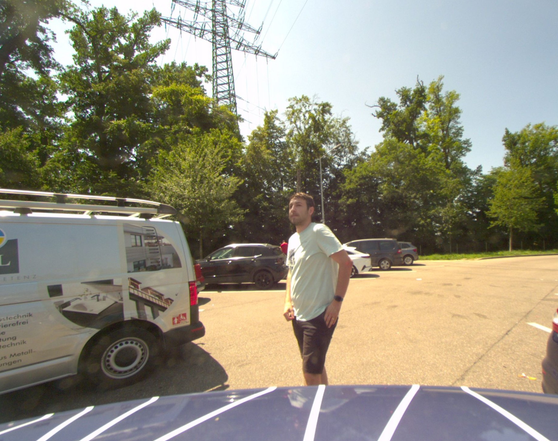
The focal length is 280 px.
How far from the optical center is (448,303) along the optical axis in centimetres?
652

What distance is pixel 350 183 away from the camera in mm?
27546

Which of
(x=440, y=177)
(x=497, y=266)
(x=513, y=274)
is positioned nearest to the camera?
(x=513, y=274)

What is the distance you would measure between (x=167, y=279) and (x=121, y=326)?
662 mm

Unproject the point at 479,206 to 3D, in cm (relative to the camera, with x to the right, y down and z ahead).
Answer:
(2399, -175, 3008)

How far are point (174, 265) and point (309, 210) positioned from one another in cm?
2506

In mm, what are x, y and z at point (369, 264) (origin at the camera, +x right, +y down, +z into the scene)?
(4000, 1897, 11522)

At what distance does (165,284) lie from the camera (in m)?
3.58

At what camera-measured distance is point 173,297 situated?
3.55 metres

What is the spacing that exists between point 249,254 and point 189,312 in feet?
24.1

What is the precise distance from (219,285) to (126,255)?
21.9 feet

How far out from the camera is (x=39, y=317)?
115 inches

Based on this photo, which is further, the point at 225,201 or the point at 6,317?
the point at 225,201

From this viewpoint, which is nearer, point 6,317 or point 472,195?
point 6,317

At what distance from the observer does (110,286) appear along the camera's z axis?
10.7 feet

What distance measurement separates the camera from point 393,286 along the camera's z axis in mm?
9363

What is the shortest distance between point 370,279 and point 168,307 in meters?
9.58

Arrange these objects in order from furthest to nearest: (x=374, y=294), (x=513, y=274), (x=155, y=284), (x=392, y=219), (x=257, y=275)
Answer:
(x=392, y=219)
(x=513, y=274)
(x=257, y=275)
(x=374, y=294)
(x=155, y=284)

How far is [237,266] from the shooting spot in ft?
32.0

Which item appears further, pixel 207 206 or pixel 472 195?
pixel 472 195

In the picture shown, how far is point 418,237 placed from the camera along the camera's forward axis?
106ft

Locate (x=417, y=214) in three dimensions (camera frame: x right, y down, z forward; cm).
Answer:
(1327, -61, 2480)

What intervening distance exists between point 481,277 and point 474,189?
28.5 meters
